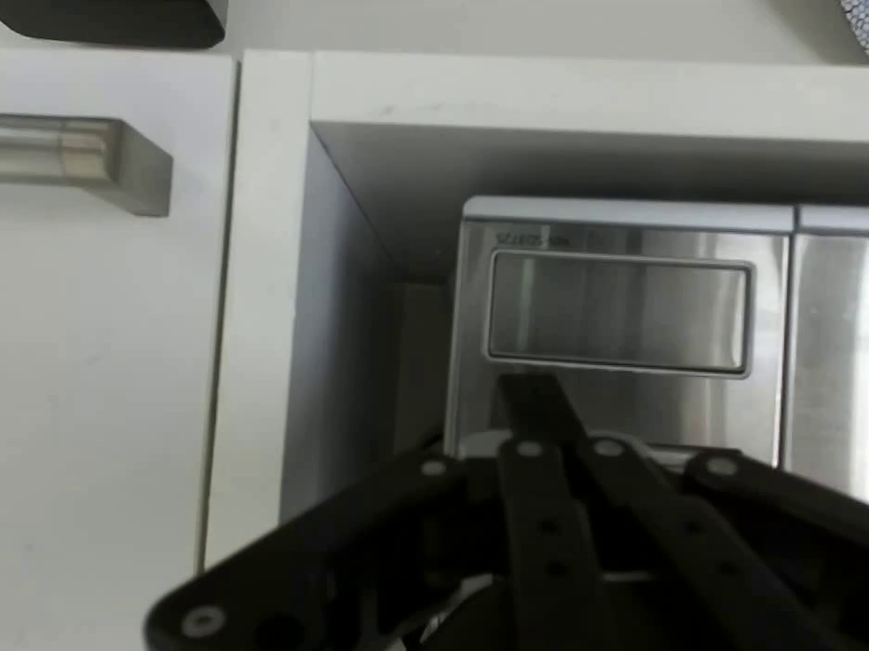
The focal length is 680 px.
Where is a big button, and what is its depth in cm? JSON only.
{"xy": [617, 311], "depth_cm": 18.3}
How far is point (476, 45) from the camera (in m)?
0.547
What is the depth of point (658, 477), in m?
0.116
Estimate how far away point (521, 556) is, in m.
0.090
